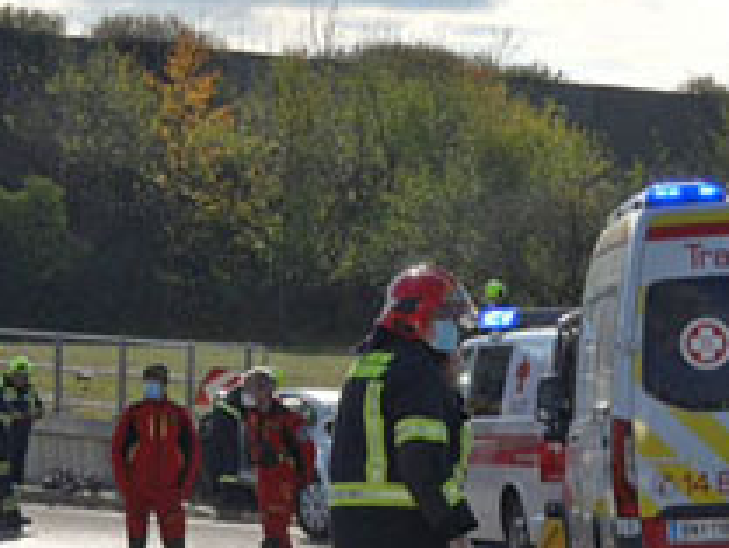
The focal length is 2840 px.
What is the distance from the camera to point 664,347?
16017 mm

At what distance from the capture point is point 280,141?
68.2 m

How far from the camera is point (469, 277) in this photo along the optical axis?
2120 inches

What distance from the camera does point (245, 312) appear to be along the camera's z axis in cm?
6727

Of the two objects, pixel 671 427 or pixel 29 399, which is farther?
pixel 29 399

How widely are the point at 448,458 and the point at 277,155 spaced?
57921mm

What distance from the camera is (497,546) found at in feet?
72.6

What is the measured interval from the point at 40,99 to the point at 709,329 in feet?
193

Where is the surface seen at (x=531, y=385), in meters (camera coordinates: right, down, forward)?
(1.25, 0.83, 21.18)

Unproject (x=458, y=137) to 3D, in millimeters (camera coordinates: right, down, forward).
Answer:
(2229, -3215, 67379)

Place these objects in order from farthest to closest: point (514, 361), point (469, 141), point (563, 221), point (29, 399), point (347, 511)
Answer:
point (469, 141) > point (563, 221) > point (29, 399) > point (514, 361) > point (347, 511)

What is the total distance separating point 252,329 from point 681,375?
49943mm

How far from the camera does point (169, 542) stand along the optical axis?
1980 cm

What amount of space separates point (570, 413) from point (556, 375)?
1.79 ft

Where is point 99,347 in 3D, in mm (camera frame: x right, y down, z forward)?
(-3983, 1101, 42728)

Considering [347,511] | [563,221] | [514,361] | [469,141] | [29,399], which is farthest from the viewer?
[469,141]

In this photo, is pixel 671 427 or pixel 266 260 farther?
pixel 266 260

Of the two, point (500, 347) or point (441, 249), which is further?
point (441, 249)

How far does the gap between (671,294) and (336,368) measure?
3643 centimetres

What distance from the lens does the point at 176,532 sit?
19741 millimetres

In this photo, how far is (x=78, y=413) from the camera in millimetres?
40261

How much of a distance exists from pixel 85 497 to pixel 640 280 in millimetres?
21115

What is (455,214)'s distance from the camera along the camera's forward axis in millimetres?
55902
